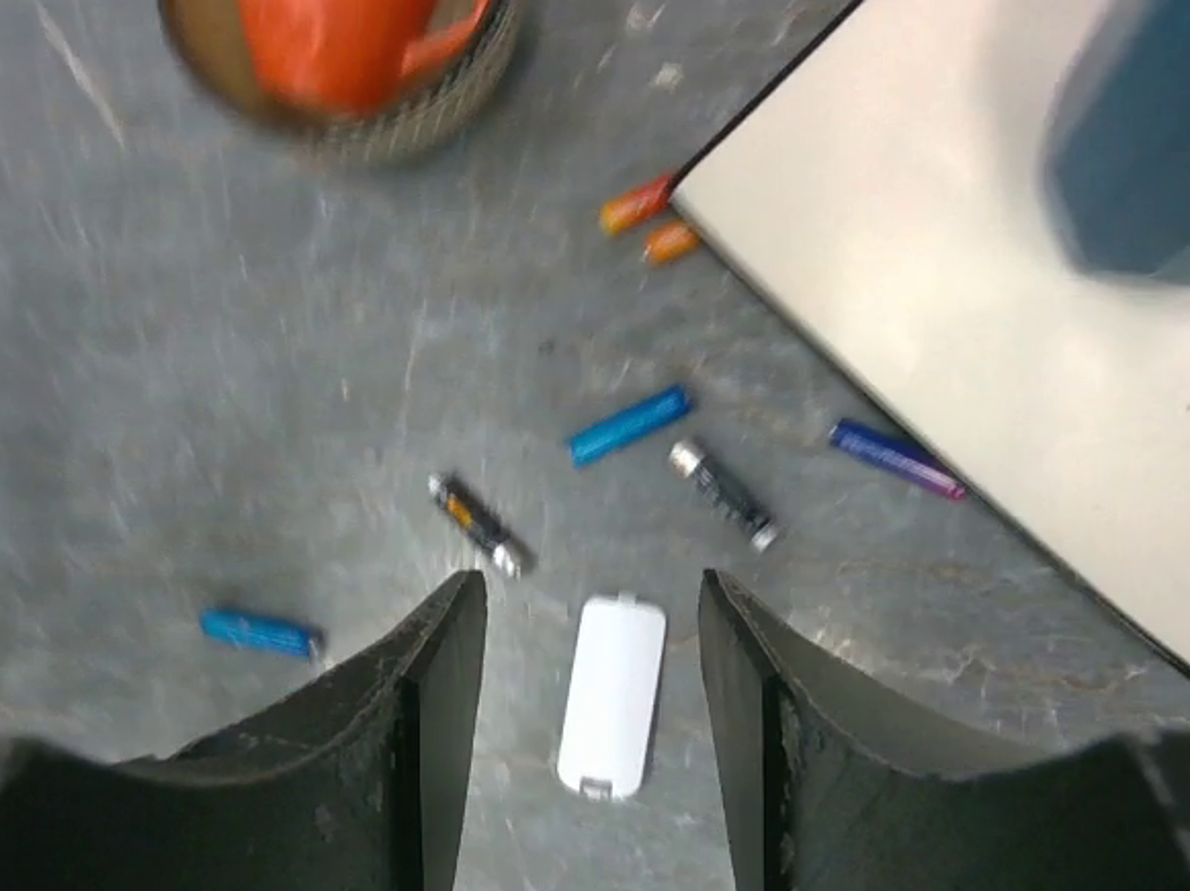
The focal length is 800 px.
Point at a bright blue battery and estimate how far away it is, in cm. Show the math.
Pixel: (629, 425)
Edges: (573, 453), (692, 394)
Apparent size = sqrt((692 - 573)^2 + (453 - 394)^2) = 133 px
Real size ≈ 4.2 cm
Depth = focal length * real size / apparent size = 800 * 4.2 / 133 = 25.3 cm
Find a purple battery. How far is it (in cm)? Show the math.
Pixel: (894, 457)
Edges: (831, 428), (963, 485)
Apparent size = sqrt((963 - 831)^2 + (485 - 428)^2) = 144 px
Real size ≈ 4.2 cm
Depth = focal length * real size / apparent size = 800 * 4.2 / 144 = 23.3 cm
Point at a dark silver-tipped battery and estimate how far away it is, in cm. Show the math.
Pixel: (721, 496)
Edges: (676, 443), (773, 540)
Apparent size = sqrt((773 - 676)^2 + (540 - 443)^2) = 137 px
Real size ≈ 4.3 cm
Depth = focal length * real size / apparent size = 800 * 4.3 / 137 = 25.1 cm
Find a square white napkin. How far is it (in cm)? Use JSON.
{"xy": [1012, 347], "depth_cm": 24.1}
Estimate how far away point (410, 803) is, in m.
0.09
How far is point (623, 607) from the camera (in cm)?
26.0
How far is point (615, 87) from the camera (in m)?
0.28
